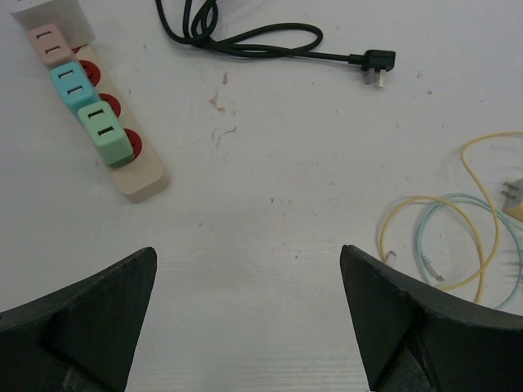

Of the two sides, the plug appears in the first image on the right.
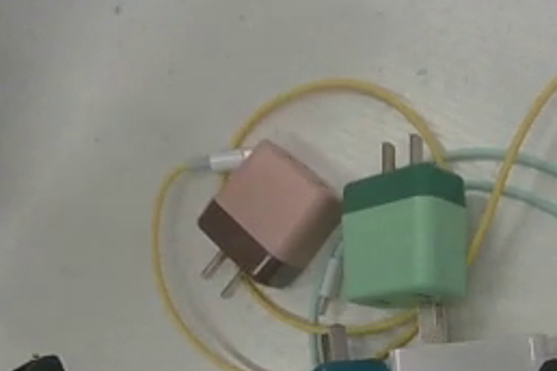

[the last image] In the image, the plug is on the right.
